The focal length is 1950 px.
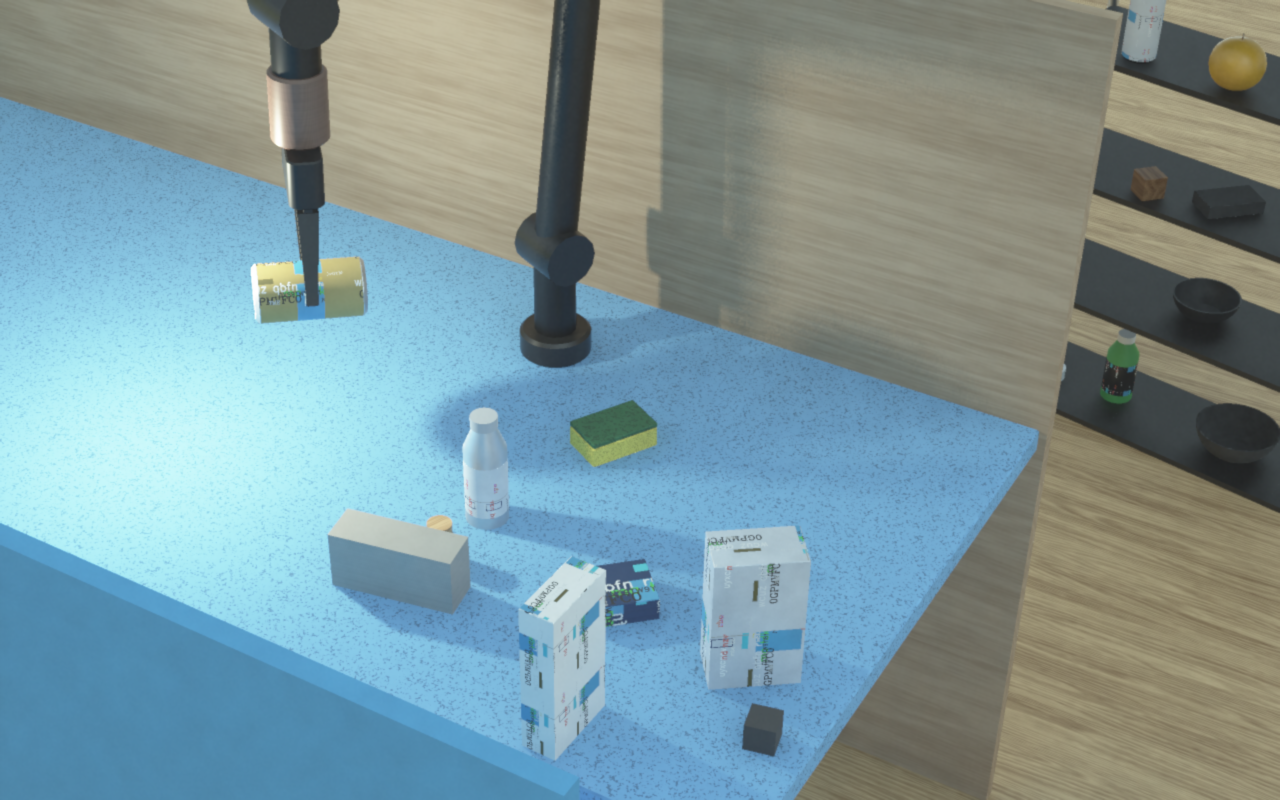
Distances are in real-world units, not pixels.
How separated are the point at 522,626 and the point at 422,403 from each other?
23.90 inches

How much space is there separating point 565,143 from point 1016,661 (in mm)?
1135

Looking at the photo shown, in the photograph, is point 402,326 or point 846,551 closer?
point 846,551

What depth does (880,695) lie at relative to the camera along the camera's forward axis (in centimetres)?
265.9

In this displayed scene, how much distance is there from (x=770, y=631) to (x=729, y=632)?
0.04 m

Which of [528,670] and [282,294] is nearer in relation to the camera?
[528,670]

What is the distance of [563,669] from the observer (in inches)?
71.07

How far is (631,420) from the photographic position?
7.394ft

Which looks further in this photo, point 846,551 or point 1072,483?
point 1072,483

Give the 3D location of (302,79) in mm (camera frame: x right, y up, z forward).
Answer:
(-344, 327, 1989)

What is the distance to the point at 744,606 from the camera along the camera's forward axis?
1879mm

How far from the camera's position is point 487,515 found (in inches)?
83.73

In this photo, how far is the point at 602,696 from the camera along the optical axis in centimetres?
190.5

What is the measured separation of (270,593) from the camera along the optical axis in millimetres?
2046

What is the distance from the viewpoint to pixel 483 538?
212.6 centimetres

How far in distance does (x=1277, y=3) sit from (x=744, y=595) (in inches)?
139.59

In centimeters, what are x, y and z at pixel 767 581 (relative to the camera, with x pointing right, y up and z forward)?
(12.2, -17.3, 186.4)
